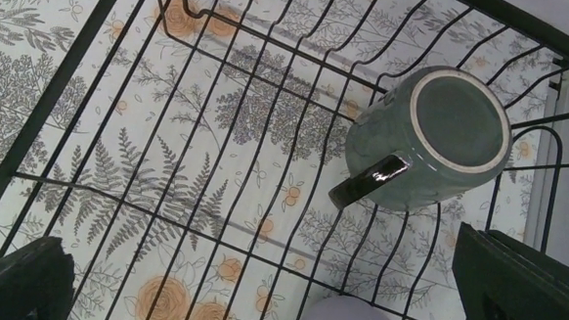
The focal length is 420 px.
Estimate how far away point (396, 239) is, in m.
0.37
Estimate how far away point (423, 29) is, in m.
0.42
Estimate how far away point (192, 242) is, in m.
0.34
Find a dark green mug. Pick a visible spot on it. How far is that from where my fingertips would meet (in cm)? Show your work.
Where the fingertips would meet: pixel (272, 257), depth ≈ 9.5 cm
Dark green mug: pixel (428, 137), depth ≈ 26.2 cm
Forward = object depth - fingertip depth = 26.2 - 9.5 = 16.7 cm
Right of the fingertips ≈ 10.1 cm
Down from the fingertips ≈ -1.6 cm
Total distance = √(forward² + right² + down²) = √(16.7² + 10.1² + (-1.6)²) = 19.6 cm
